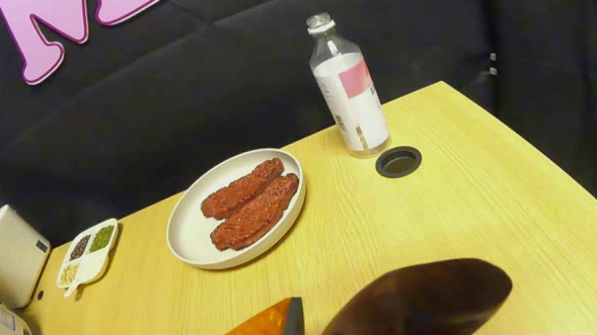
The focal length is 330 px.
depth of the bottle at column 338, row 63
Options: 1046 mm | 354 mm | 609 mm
354 mm
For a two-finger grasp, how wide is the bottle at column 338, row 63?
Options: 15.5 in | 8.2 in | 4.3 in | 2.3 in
2.3 in
